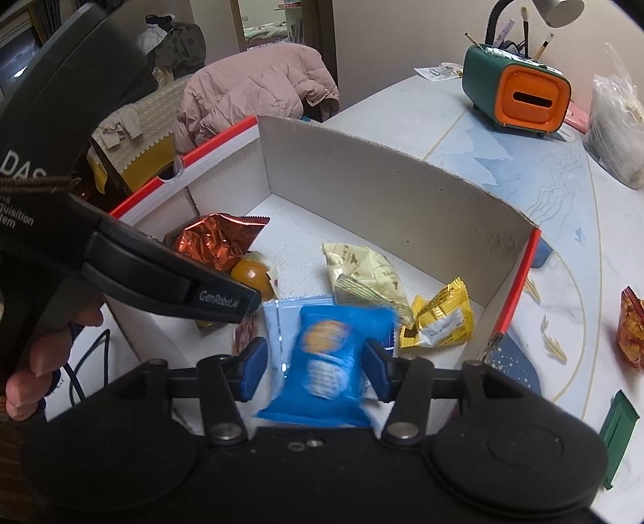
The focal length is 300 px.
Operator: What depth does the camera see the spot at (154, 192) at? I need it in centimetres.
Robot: I'd say 22.5 cm.
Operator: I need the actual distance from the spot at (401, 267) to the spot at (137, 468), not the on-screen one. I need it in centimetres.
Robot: My estimate is 26.5 cm.
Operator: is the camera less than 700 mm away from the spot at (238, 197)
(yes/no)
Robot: Yes.
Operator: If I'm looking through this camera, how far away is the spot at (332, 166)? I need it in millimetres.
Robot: 261 mm or so.
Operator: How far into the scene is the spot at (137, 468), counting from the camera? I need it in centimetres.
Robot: Estimated at 4.0 cm.
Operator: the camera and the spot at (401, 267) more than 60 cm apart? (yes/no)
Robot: No.
